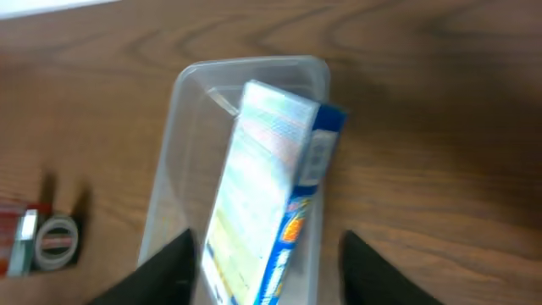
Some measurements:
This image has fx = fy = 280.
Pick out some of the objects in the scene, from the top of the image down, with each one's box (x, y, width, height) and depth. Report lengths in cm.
- clear plastic container: [139, 56, 190, 249], 24.3 cm
- blue and white box: [201, 80, 145, 225], 19.3 cm

